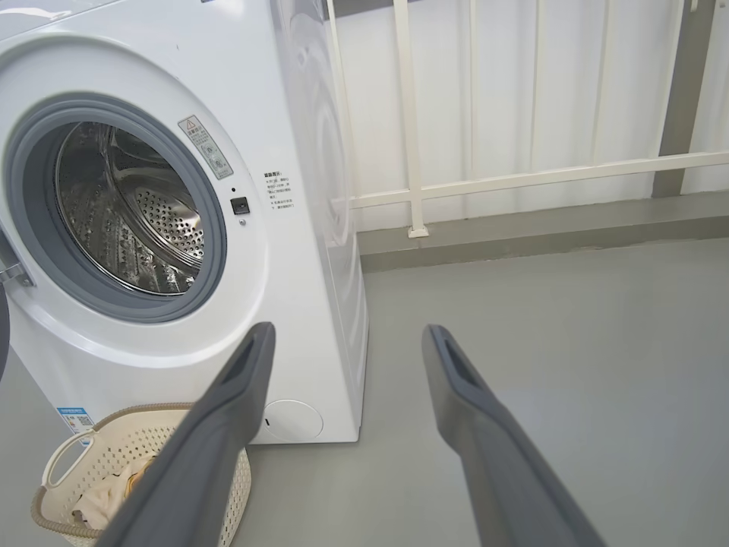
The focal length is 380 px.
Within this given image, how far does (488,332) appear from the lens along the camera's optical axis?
0.928m

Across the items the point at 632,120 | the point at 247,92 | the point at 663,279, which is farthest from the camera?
the point at 632,120

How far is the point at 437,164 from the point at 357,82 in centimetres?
37.8

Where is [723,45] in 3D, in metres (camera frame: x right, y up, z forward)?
(0.974, 0.618, 1.023)

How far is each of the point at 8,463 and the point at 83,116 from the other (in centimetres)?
77.6

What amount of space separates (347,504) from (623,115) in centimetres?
132.1

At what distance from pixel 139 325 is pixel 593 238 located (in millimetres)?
1277

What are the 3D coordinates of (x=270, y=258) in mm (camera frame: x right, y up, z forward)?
(-126, 20, 501)

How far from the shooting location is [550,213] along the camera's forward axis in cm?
137.1

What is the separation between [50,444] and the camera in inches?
29.66

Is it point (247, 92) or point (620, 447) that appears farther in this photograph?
point (620, 447)

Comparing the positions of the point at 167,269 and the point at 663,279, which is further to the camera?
the point at 663,279

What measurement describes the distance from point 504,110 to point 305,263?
102.7 cm

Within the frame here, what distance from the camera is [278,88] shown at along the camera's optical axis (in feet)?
1.336

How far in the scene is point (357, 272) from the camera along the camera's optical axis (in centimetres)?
86.5

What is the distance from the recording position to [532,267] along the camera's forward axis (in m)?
1.193

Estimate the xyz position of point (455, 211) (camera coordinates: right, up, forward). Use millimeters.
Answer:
(336, 229, 1425)

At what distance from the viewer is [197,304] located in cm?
56.8

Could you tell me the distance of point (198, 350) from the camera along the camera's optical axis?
0.599m

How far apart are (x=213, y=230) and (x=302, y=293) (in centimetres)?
14.9

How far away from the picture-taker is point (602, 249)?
123.7 centimetres

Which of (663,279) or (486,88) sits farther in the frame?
(486,88)

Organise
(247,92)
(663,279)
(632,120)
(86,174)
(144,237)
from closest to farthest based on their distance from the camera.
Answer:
(247,92)
(86,174)
(144,237)
(663,279)
(632,120)
